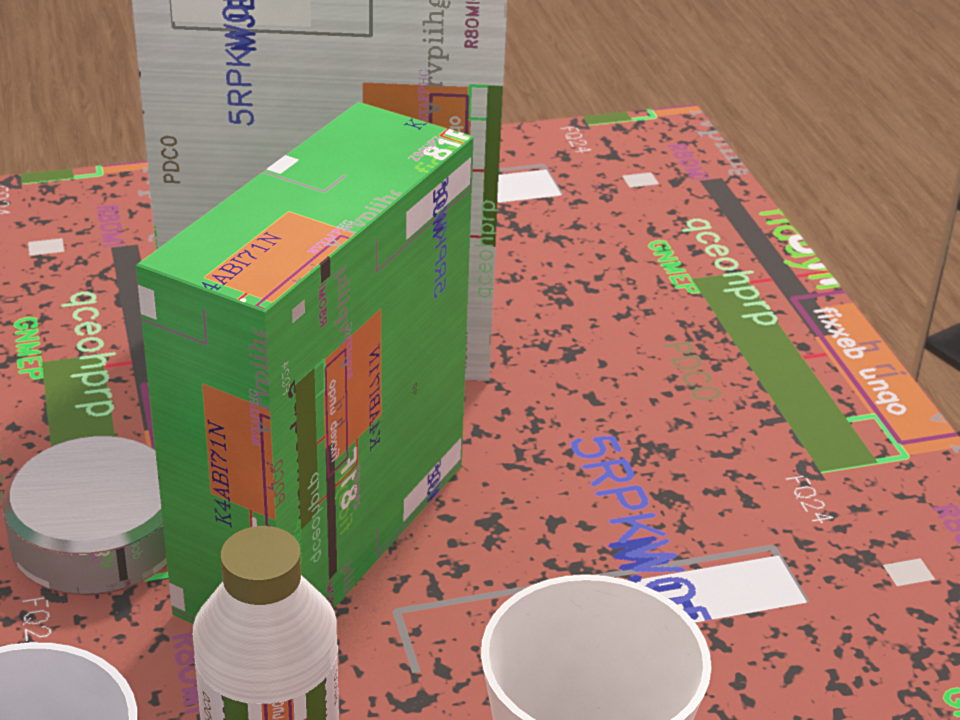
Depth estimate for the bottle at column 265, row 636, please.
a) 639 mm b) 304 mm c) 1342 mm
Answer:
a
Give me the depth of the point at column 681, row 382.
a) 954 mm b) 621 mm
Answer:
a
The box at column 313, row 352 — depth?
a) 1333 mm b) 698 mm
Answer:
b
